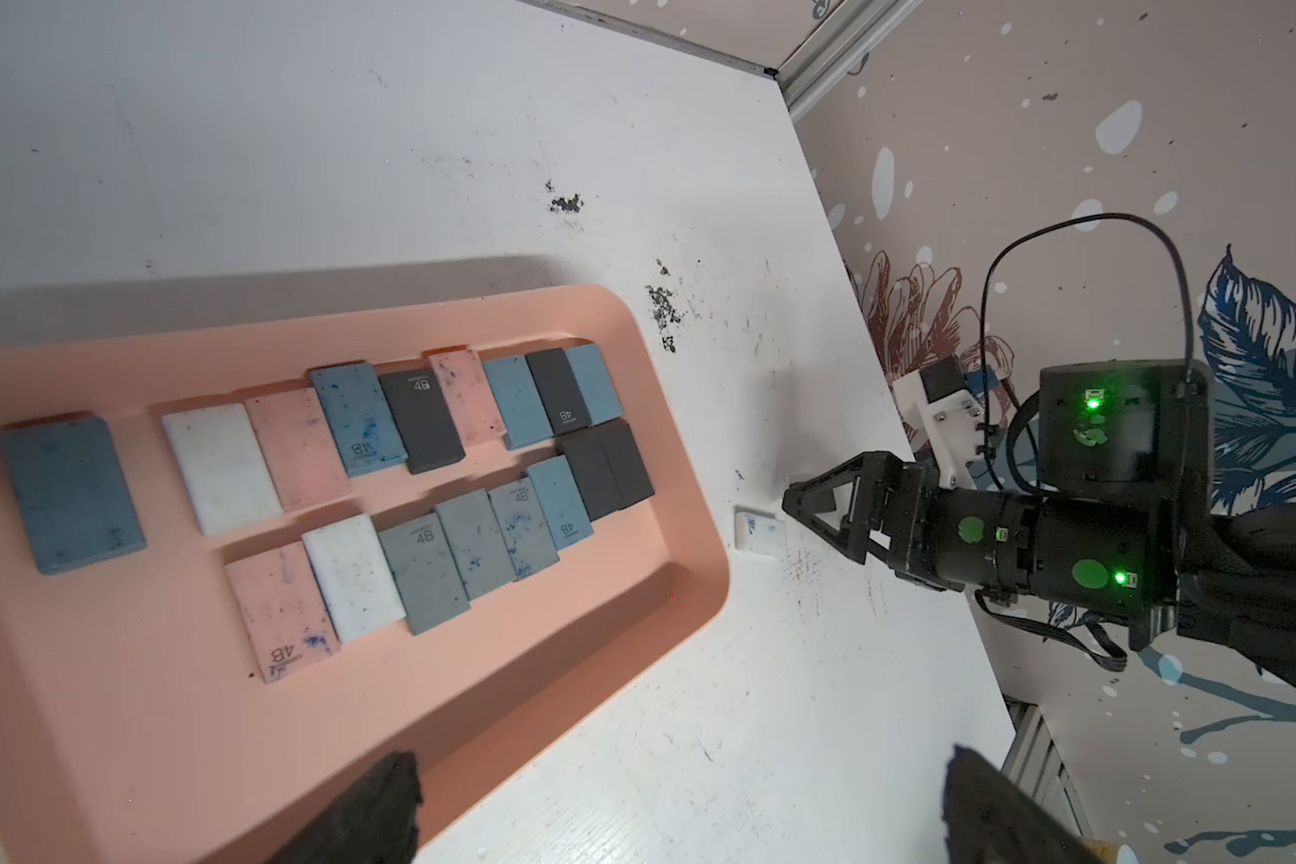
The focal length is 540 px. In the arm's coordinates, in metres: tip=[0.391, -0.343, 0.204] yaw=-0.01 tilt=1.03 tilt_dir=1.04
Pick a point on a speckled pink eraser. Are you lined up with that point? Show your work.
Speckled pink eraser: at (459, 371)
Where the gripper would land if lowered vertically: (400, 728)
Error right in the picture ~ -0.003 m
Error up in the picture ~ 0.154 m
Picture right, in the arm's axes = (cos(yaw), sin(yaw)) = (cos(-0.01), sin(-0.01)) = (1.000, -0.010)
Picture up, in the arm's axes = (-sin(yaw), cos(yaw)) = (0.010, 1.000)
Move = error right * picture right + error up * picture up = -0.003 * (1.000, -0.010) + 0.154 * (0.010, 1.000) = (-0.001, 0.154) m
New position = tip + move = (0.391, -0.343) + (-0.001, 0.154) = (0.390, -0.189) m
Distance to move = sqrt((-0.001)**2 + 0.154**2) = 0.154 m
Lined up (within 0.02 m)? 0.154 >= 0.02, so no
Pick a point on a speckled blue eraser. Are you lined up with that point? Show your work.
Speckled blue eraser: at (59, 458)
Where the gripper would land if lowered vertically: (400, 728)
Error right in the picture ~ -0.121 m
Error up in the picture ~ 0.081 m
Picture right, in the arm's axes = (cos(yaw), sin(yaw)) = (cos(-0.01), sin(-0.01)) = (1.000, -0.010)
Picture up, in the arm's axes = (-sin(yaw), cos(yaw)) = (0.010, 1.000)
Move = error right * picture right + error up * picture up = -0.121 * (1.000, -0.010) + 0.081 * (0.010, 1.000) = (-0.120, 0.082) m
New position = tip + move = (0.391, -0.343) + (-0.120, 0.082) = (0.271, -0.261) m
Distance to move = sqrt((-0.120)**2 + 0.082**2) = 0.145 m
Lined up (within 0.02 m)? 0.145 >= 0.02, so no
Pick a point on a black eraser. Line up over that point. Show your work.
Black eraser: at (550, 362)
Where the gripper would land if lowered vertically: (400, 728)
Error right in the picture ~ 0.043 m
Error up in the picture ~ 0.175 m
Picture right, in the arm's axes = (cos(yaw), sin(yaw)) = (cos(-0.01), sin(-0.01)) = (1.000, -0.010)
Picture up, in the arm's axes = (-sin(yaw), cos(yaw)) = (0.010, 1.000)
Move = error right * picture right + error up * picture up = 0.043 * (1.000, -0.010) + 0.175 * (0.010, 1.000) = (0.045, 0.175) m
New position = tip + move = (0.391, -0.343) + (0.045, 0.175) = (0.436, -0.168) m
Distance to move = sqrt(0.045**2 + 0.175**2) = 0.181 m
Lined up before the move (within 0.02 m)? 0.181 >= 0.02, so no
